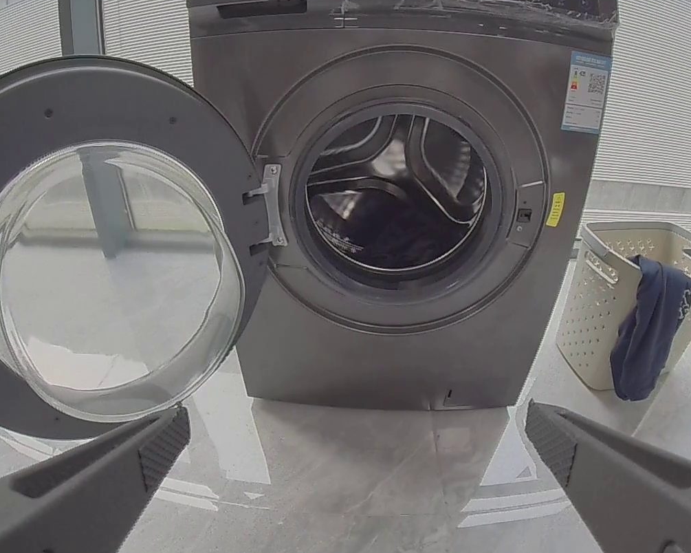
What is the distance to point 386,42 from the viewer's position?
38.1 cm

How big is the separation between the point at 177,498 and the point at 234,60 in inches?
28.71

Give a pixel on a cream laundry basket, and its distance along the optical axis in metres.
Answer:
[597, 295], 0.702 metres

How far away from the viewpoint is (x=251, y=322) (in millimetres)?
642

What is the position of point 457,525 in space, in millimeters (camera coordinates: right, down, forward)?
(188, 434, 540)

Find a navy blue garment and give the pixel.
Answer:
(648, 325)

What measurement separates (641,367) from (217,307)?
2.565 feet

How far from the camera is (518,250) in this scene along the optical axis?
20.77 inches

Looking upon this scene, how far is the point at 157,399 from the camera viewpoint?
1.227 feet

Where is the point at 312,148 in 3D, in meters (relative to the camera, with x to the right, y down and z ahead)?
(-0.046, -0.175, 0.469)

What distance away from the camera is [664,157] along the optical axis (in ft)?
3.724

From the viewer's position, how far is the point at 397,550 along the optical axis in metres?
0.511

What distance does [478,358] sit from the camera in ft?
2.125

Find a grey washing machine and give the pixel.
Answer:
[403, 170]

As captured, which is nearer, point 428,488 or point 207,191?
point 207,191

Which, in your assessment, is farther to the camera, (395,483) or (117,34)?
(117,34)

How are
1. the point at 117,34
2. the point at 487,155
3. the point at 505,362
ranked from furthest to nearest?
the point at 117,34 > the point at 505,362 > the point at 487,155

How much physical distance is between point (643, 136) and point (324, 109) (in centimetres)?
143.6

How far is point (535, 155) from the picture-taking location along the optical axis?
0.446m

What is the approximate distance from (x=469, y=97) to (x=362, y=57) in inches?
5.90
